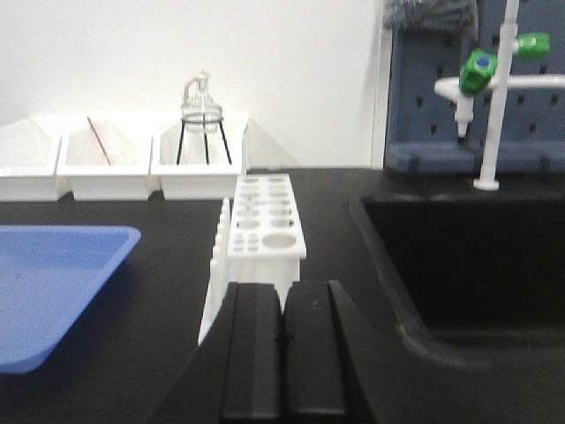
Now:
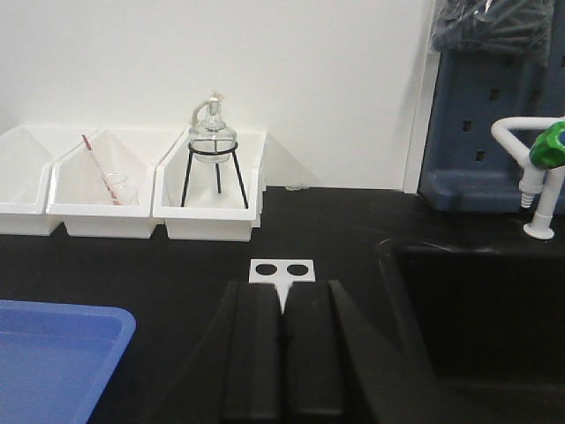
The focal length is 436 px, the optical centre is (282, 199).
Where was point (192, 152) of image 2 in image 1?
[184, 123]
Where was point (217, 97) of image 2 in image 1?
[205, 74]
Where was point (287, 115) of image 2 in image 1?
[266, 101]
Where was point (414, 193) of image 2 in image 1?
[380, 168]
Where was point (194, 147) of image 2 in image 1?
[186, 118]
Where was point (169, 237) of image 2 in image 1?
[166, 198]
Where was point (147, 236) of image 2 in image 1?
[146, 198]
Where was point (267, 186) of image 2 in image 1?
[251, 167]
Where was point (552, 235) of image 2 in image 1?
[497, 186]
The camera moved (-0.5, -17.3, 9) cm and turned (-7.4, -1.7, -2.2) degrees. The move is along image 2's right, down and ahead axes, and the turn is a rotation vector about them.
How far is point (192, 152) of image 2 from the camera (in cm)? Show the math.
In image 1: (184, 123)
Lens distortion: small
Without the rotation = (184, 123) rotated by (7.4, 1.7, 2.2) degrees = (199, 60)
Disparity in y = 60 - 152 = -92 px
Pixels from centre = 60 - 199 = -139 px
Depth = (focal length * move down - pixels from centre * move ahead) / disparity = (436 * (-17.3) - (-139) * 9) / (-92) = (-7542.8 - (-1251)) / (-92) = -6291.8 / (-92) = 68.4 cm
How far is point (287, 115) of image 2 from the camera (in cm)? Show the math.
In image 1: (266, 101)
Lens distortion: small
Without the rotation = (266, 101) rotated by (7.4, 1.7, 2.2) degrees = (284, 39)
Disparity in y = 39 - 115 = -76 px
Pixels from centre = 39 - 199 = -160 px
Depth = (focal length * move down - pixels from centre * move ahead) / disparity = (436 * (-17.3) - (-160) * 9) / (-76) = (-7542.8 - (-1440)) / (-76) = -6102.8 / (-76) = 80.3 cm
